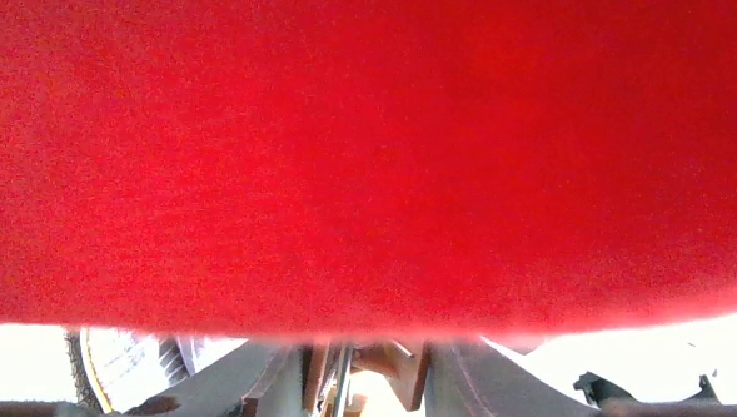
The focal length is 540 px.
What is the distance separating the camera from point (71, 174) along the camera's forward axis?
0.07 m

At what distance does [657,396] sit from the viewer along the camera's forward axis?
1.525ft

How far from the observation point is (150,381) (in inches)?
9.62

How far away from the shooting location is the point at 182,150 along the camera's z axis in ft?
0.22

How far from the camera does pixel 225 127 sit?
66mm

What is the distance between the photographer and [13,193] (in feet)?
0.22

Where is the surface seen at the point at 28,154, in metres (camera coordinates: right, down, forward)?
(-0.041, -0.006, 0.065)

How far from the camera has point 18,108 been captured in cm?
6.4

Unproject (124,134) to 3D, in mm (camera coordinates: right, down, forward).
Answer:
(-29, -9, 65)

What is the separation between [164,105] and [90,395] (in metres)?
0.17

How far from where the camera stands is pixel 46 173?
0.07 metres

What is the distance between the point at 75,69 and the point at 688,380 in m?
0.54

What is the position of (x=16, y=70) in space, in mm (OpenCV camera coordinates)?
(-41, -16, 63)

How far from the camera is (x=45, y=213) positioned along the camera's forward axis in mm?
67
